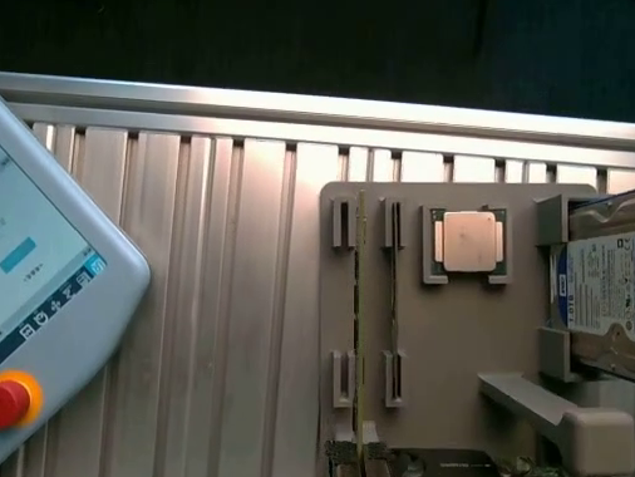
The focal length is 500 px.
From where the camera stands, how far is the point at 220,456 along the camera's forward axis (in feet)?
1.168

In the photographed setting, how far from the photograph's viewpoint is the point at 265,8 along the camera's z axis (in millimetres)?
1287

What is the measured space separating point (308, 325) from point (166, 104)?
198 millimetres

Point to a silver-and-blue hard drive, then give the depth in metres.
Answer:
(619, 290), 0.269 metres

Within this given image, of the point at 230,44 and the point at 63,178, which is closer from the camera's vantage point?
the point at 63,178

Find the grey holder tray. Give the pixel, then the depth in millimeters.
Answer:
(462, 360), 353 millimeters

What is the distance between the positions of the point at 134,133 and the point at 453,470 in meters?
0.327

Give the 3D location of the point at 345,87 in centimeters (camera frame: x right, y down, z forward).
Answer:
(7.2, -37.9, 126.2)

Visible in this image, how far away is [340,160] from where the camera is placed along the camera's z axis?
1.251ft

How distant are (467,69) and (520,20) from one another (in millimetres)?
199

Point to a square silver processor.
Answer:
[468,241]

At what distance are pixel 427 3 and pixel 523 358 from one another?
1.175m

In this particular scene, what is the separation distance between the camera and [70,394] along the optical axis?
1.077ft

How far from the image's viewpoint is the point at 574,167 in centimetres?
37.5

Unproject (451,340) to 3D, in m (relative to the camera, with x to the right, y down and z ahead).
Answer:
(0.098, 0.075, 0.355)

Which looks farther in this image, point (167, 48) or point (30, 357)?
point (167, 48)

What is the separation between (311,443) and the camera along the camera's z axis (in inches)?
14.04

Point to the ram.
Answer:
(362, 323)

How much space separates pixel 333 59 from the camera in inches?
50.04

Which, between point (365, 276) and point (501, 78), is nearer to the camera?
point (365, 276)

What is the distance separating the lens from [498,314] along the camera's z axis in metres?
0.357

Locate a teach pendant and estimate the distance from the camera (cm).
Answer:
[10, 299], 33.4 cm
